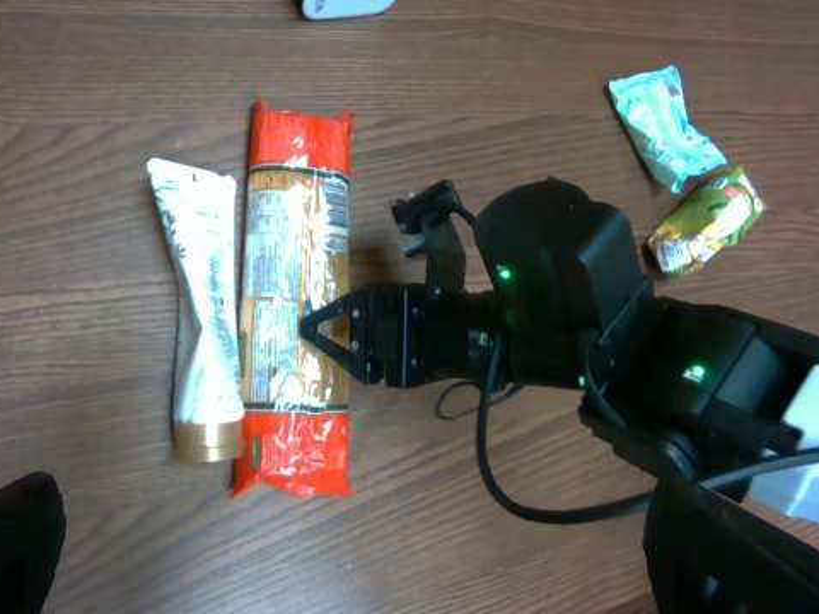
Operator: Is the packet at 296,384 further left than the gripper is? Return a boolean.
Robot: true
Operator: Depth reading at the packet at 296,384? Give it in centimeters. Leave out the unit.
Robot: 40.2
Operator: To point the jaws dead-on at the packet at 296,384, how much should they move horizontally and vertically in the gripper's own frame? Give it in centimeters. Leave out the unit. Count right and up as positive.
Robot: -3.5, -15.4
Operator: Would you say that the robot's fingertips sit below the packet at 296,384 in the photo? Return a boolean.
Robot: true
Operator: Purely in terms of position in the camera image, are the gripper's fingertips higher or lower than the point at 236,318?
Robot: lower
